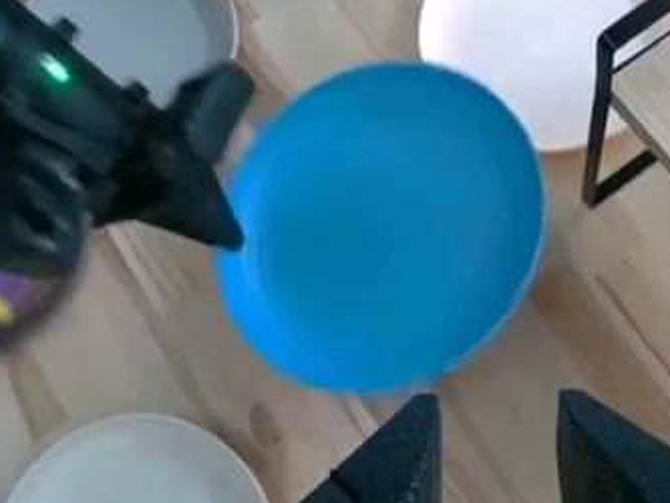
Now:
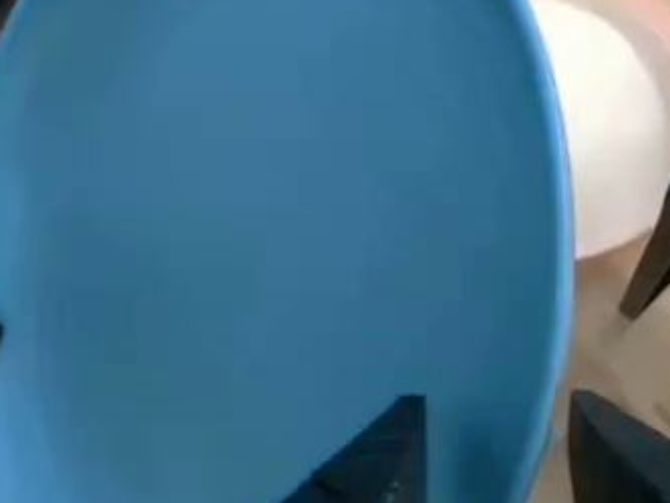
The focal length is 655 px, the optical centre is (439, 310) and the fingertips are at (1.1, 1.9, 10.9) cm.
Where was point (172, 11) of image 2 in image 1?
out of view
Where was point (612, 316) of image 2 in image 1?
[577, 205]
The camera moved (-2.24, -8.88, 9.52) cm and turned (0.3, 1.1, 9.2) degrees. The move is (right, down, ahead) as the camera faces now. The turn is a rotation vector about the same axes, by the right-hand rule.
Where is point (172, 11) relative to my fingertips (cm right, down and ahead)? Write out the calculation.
Same point in image 1: out of view, so can't triangulate
Estimated depth: about 17.4 cm
Right of the camera: about -7.2 cm
Down from the camera: about -8.1 cm
Offset = (right, down, depth) - fingertips = (-7.2, -8.1, 17.4) - (1.1, 1.9, 10.9) = (-8.3, -10.0, 6.5) cm
Between the fingers? no
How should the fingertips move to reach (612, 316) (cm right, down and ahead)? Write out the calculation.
Same point in image 1: (577, 205)
Lens distortion: small
With the camera's turn undone = (577, 205) rotated by (-0.3, -1.1, -9.2) degrees = (546, 189)
Parallax in y = 189 - 316 = -127 px
Pixels from centre = 189 - 310 = -121 px
Depth = (focal length * move down - pixels from centre * move ahead) / parallax = (655 * (-8.88) - (-121) * 9.52) / (-127) = (-5816.4 - (-1151.92)) / (-127) = -4664.48 / (-127) = 36.7 cm
Right of the camera = (x - centre x) * depth / focal length = (612 - 439) * 36.7 / 655 = 9.7 cm
Down from the camera = (y - centre y) * depth / focal length = (316 - 310) * 36.7 / 655 = 0.3 cm
Offset = (right, down, depth) - fingertips = (9.7, 0.3, 36.7) - (1.1, 1.9, 10.9) = (8.6, -1.6, 25.8) cm
Between the fingers? no
